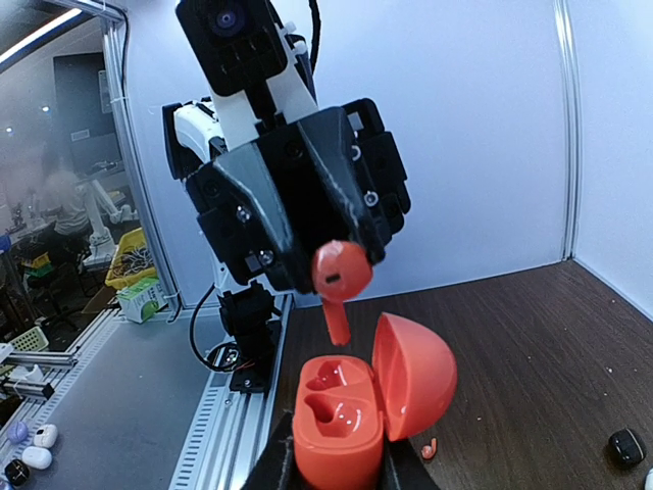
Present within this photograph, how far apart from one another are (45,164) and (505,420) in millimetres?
3830

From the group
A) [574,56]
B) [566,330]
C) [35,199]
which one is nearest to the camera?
[566,330]

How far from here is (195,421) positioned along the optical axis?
0.460 meters

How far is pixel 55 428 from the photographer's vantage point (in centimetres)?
41.5

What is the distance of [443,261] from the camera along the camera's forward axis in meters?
0.774

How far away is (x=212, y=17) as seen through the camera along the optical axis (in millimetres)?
113

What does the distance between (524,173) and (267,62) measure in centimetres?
74.8

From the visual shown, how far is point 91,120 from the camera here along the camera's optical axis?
689 millimetres

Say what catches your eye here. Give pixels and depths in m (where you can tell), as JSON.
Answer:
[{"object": "open red charging case", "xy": [340, 424], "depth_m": 0.073}, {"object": "red earbud", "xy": [340, 276], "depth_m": 0.088}, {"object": "black case", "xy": [624, 448]}]

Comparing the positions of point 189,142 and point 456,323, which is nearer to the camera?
point 189,142

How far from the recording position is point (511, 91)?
0.638m

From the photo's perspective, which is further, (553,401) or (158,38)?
(158,38)

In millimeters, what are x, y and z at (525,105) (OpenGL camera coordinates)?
(435, 307, -649)

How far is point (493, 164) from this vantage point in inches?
27.44

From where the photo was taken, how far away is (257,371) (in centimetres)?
55.1

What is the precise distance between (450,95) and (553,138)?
284 millimetres

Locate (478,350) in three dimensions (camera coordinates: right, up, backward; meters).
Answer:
(0.243, -0.178, -0.521)

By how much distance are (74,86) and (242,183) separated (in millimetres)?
872
